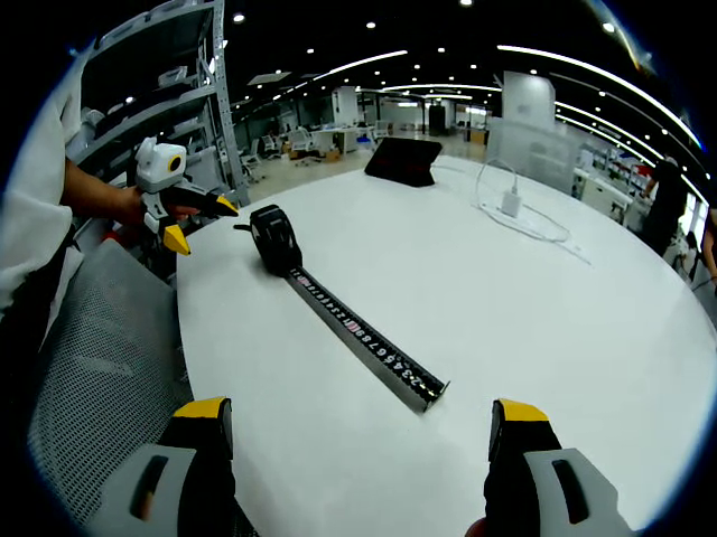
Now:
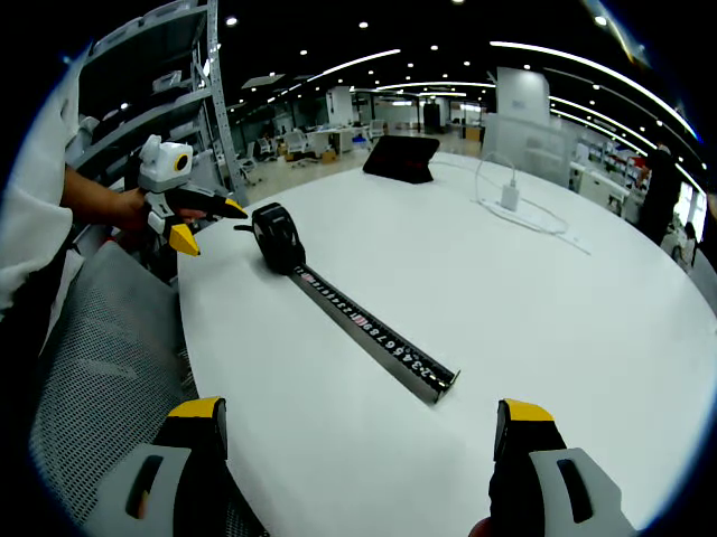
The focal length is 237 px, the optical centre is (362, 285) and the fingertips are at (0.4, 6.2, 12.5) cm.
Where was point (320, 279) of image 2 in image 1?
[316, 282]
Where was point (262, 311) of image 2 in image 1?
[257, 313]
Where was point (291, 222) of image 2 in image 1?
[289, 224]
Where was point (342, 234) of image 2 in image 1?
[339, 237]
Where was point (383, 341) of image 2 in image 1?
[375, 348]
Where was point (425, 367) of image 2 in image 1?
[415, 376]
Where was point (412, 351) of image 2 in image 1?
[403, 360]
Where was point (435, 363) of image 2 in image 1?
[425, 372]
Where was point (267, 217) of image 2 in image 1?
[264, 219]
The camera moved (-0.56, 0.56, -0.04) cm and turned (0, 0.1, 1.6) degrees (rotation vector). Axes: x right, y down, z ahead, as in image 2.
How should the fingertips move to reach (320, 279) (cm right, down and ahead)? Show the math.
Same point in image 1: (316, 282)
Lens distortion: small
With the camera's turn undone = (316, 282) rotated by (0, -0.1, -1.6) degrees = (316, 283)
Disparity in x = 316 - 320 = -4 px, too small to triangulate
Depth by eye: about 26.5 cm
Right of the camera = (x - centre x) * depth / focal length = (320 - 362) * 26.5 / 237 = -4.7 cm
Down from the camera = (y - centre y) * depth / focal length = (279 - 285) * 26.5 / 237 = -0.7 cm
Offset = (right, down, depth) - fingertips = (-4.7, -0.7, 26.5) - (0.4, 6.2, 12.5) = (-5.1, -6.9, 14.0) cm
Between the fingers? no
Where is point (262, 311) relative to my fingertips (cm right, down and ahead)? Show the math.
Same point in image 1: (257, 313)
Lens distortion: small
With the camera's turn undone = (257, 313) rotated by (0, -0.1, -1.6) degrees = (257, 316)
Disparity in x = 257 - 262 = -5 px, too small to triangulate
Depth by eye: about 24.0 cm
Right of the camera: about -10.8 cm
Down from the camera: about 2.8 cm
Offset = (right, down, depth) - fingertips = (-10.8, 2.8, 24.0) - (0.4, 6.2, 12.5) = (-11.2, -3.4, 11.5) cm
Between the fingers? no
